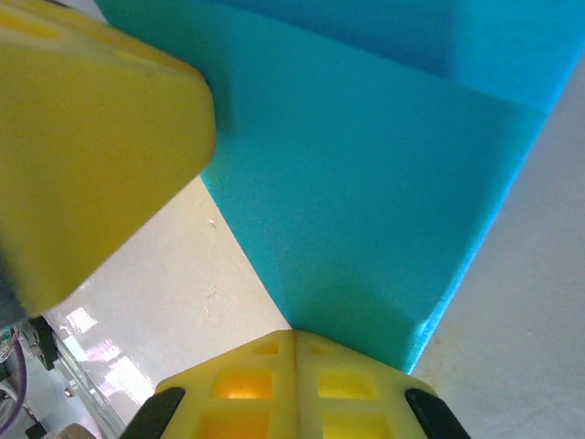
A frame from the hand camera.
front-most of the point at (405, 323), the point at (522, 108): The point at (522, 108).
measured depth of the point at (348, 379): 72 mm.
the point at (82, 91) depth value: 42 mm.
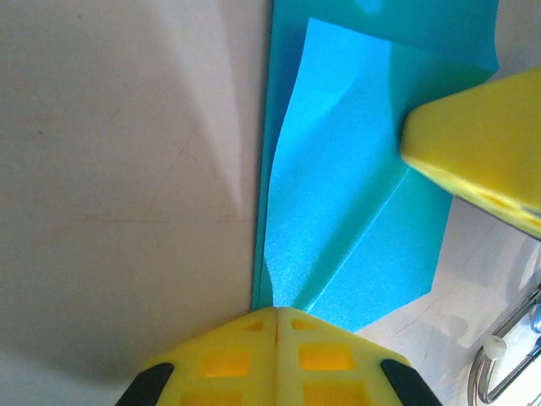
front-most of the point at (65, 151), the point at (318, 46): The point at (65, 151).
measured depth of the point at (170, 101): 60 mm.
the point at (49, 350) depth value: 60 mm.
